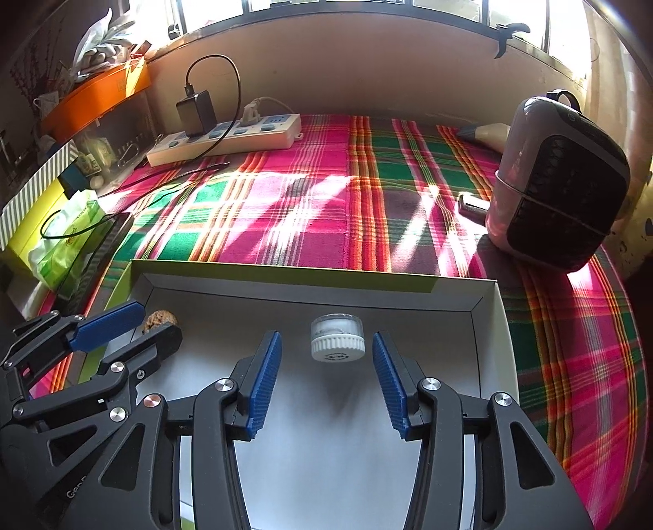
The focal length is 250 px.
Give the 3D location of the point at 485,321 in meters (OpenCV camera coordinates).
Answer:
(0.093, 0.028, 0.123)

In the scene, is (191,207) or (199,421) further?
(191,207)

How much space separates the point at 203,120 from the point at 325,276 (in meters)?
0.328

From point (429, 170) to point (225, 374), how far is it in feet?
0.905

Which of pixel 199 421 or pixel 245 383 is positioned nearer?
pixel 199 421

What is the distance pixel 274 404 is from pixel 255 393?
54 mm

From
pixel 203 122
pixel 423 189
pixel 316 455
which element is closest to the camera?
pixel 316 455

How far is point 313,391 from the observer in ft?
0.406

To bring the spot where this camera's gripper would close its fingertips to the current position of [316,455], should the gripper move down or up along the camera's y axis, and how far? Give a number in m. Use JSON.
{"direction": "down", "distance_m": 0.056}

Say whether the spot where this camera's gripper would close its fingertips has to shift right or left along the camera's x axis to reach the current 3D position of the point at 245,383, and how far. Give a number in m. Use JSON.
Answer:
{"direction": "left", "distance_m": 0.029}

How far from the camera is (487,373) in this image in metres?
0.111

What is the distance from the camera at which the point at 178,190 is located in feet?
0.841

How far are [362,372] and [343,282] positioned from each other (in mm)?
50

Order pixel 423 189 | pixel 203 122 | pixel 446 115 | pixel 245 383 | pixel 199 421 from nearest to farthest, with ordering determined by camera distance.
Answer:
pixel 199 421, pixel 245 383, pixel 423 189, pixel 203 122, pixel 446 115

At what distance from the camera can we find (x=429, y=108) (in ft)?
1.131

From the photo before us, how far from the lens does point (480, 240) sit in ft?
0.594

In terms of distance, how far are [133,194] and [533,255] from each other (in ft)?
1.542

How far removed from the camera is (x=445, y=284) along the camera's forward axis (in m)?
0.123

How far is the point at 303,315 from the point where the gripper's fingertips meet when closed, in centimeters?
2.7

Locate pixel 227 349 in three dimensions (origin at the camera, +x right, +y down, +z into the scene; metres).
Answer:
(-0.059, 0.046, 0.139)

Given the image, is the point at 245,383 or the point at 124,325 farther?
the point at 124,325

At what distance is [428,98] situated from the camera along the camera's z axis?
1.084 ft

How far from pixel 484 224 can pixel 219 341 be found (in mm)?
231

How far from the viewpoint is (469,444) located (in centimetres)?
9.6

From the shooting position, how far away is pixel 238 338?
14.3 centimetres

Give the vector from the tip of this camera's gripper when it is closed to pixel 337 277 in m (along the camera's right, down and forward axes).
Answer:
(0.006, -0.034, 0.001)

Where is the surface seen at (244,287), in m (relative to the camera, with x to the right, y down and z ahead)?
(-0.049, 0.009, 0.148)
